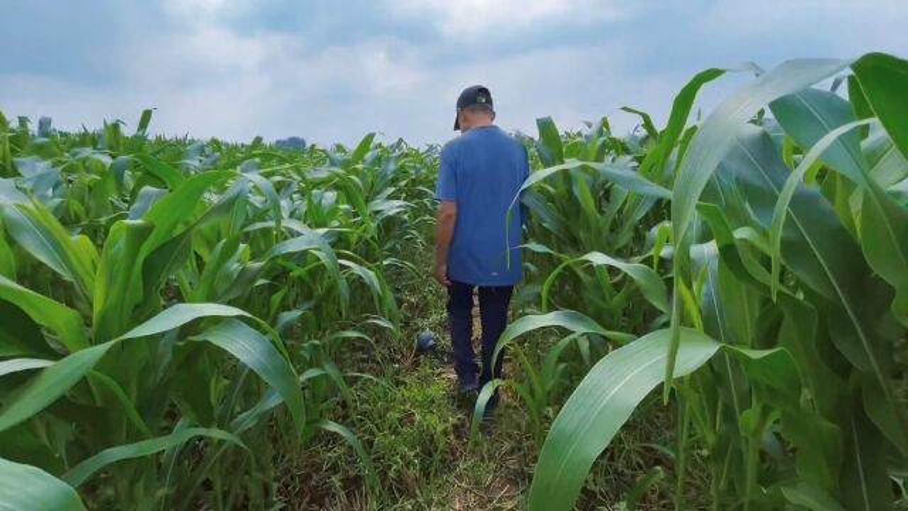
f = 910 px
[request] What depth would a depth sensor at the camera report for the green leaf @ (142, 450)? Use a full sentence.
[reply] Along the camera's viewing axis, the green leaf @ (142, 450) is 2.7 metres out.
